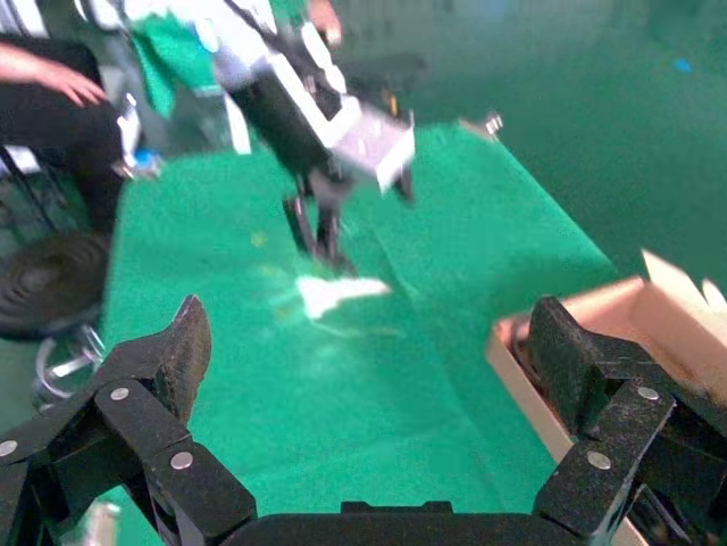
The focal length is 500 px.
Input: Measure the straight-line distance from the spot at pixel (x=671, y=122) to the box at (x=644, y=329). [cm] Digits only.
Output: 207.1
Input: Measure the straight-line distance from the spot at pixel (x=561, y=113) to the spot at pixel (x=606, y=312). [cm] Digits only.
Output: 199.0
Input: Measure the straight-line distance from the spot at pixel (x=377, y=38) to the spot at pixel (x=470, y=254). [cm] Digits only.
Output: 260.3
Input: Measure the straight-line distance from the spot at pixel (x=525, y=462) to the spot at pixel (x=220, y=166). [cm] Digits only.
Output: 57.2
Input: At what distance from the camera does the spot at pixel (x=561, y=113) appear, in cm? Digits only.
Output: 224.3
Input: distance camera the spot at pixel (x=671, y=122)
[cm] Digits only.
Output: 217.6
